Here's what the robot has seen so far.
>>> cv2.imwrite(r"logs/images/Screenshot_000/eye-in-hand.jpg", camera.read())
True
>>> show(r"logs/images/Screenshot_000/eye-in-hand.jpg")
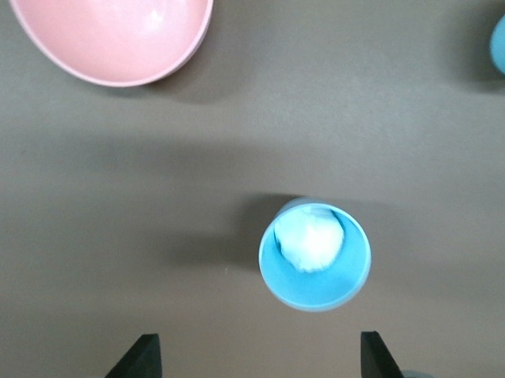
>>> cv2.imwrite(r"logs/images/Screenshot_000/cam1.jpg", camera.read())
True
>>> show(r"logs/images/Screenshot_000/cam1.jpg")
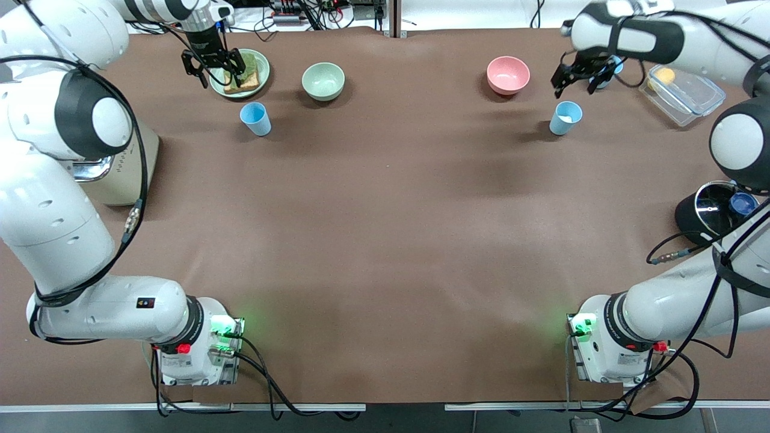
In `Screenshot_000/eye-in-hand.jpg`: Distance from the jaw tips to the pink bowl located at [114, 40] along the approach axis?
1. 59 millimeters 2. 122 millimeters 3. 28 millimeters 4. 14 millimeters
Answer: 2. 122 millimeters
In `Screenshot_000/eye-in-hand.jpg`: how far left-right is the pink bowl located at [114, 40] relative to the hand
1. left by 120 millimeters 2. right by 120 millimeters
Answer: 1. left by 120 millimeters
